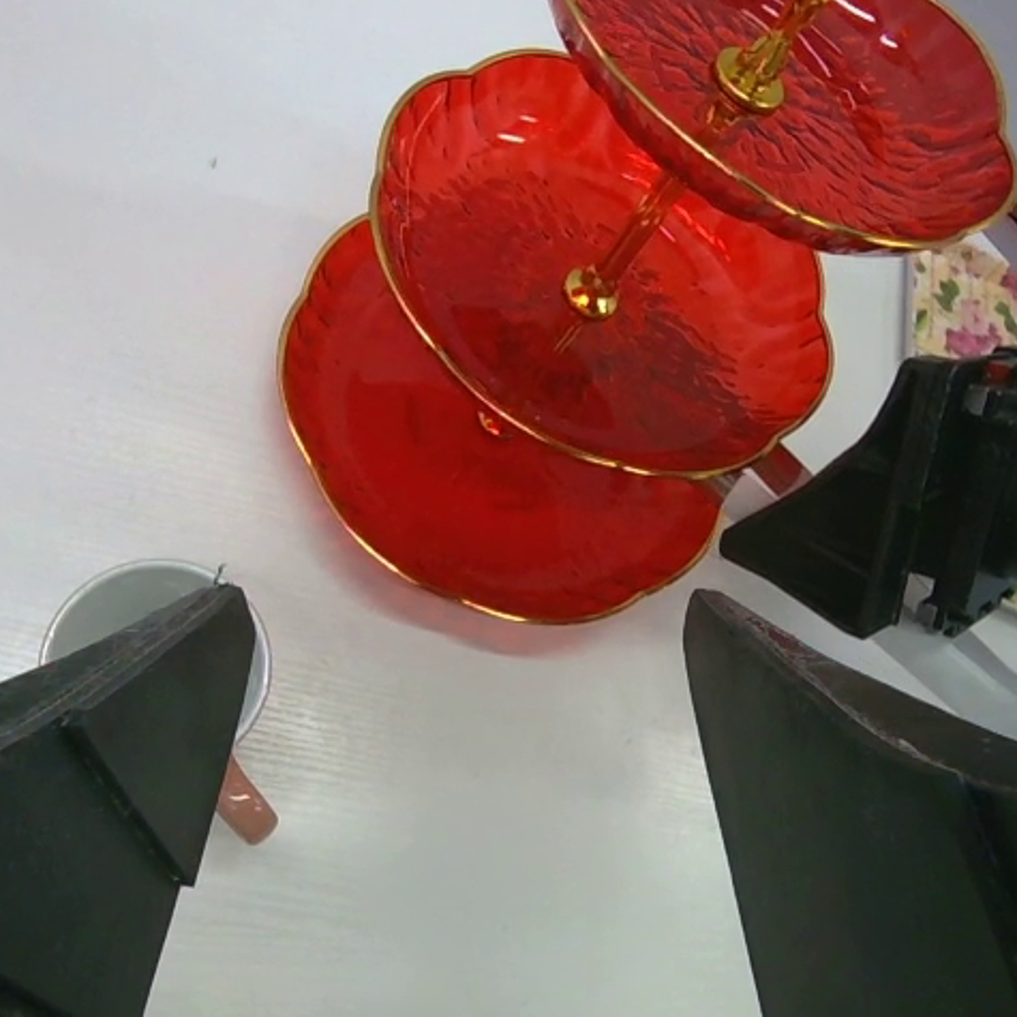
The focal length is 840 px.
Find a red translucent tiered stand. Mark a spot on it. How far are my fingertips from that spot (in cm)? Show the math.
Where the fingertips would meet: at (467, 602), depth ≈ 15.0 cm
Red translucent tiered stand: at (566, 326), depth ≈ 33.9 cm
Ahead = object depth − fingertip depth = 33.9 − 15.0 = 18.9 cm
Right of the fingertips ≈ 3.4 cm
Down from the fingertips ≈ -9.1 cm
Distance = √(ahead² + right² + down²) = √(18.9² + 3.4² + (-9.1)²) = 21.3 cm
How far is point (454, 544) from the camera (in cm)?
39.0
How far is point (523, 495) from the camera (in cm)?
42.5
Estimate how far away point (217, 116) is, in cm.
45.4
